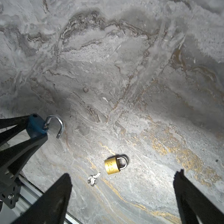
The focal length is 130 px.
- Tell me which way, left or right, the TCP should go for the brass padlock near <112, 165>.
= left
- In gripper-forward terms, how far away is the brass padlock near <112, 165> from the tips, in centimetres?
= 9.4
